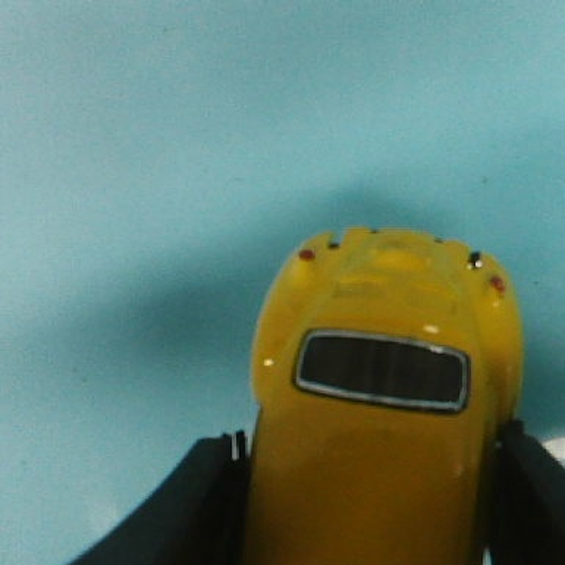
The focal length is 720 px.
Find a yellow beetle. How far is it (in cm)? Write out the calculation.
Location: (388, 348)
Opposite edges: (253, 459), (486, 488)
Size in the image = sqrt((486 - 253)**2 + (488 - 459)**2) = 235 px
Physical size ~ 3.5 cm
Distance = focal length * physical size / size in the image = 720 * 3.5 / 235 = 10.7 cm
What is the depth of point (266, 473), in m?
0.106
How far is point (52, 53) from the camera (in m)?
0.181
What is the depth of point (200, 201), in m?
0.181
